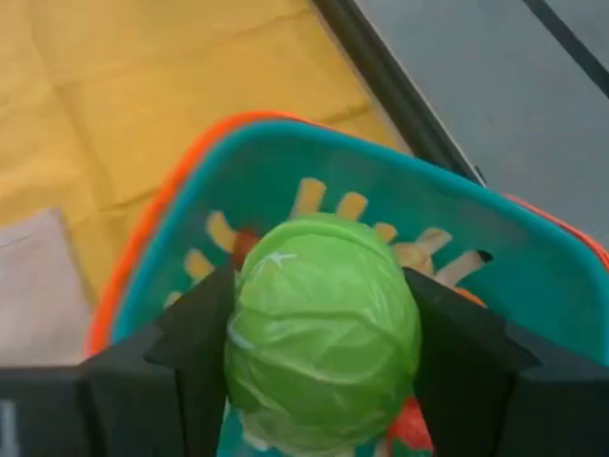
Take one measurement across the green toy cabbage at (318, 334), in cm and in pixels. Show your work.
Real size ≈ 3.9 cm
Endpoints: (227, 334), (420, 334)
Apparent size = 420 - 227 = 193 px
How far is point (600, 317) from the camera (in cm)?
18.9
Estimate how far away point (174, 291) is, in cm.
21.9
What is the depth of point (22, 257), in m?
0.28
